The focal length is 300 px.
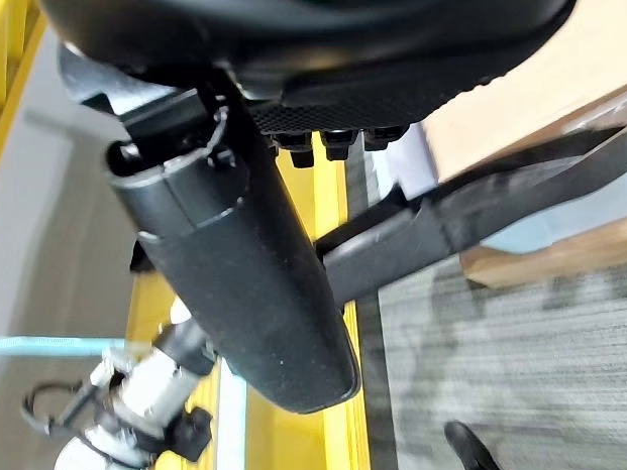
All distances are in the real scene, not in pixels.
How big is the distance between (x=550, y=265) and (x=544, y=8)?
0.673 meters

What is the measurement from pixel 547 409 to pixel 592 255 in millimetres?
321

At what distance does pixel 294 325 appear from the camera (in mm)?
78

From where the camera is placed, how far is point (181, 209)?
55mm

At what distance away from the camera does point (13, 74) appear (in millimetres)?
485

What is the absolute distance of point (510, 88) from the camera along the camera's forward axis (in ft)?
1.444

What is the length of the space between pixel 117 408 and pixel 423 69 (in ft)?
0.910

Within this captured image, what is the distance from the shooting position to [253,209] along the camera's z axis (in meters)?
0.061

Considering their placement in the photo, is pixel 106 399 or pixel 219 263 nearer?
pixel 219 263

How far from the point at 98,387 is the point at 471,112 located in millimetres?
562

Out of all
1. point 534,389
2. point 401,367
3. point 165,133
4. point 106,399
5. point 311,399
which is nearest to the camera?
point 165,133

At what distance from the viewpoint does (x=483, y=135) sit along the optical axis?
453 mm

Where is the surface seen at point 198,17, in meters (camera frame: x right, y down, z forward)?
(-0.016, -0.030, 0.043)

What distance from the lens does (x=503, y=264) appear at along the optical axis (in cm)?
58.0

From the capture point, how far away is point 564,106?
38.2 cm

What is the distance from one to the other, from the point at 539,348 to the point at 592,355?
0.083m

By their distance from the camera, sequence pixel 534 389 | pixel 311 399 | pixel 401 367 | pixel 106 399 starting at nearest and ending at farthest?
pixel 311 399 → pixel 106 399 → pixel 534 389 → pixel 401 367

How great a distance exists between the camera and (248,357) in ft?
0.265

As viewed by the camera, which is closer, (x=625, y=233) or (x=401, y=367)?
(x=625, y=233)

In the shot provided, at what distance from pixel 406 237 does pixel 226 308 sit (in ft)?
0.743

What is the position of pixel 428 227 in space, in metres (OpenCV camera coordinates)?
(0.100, -0.007, 0.269)

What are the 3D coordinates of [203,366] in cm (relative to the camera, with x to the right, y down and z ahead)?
(-8.7, 10.4, 23.7)

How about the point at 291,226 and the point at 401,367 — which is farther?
the point at 401,367
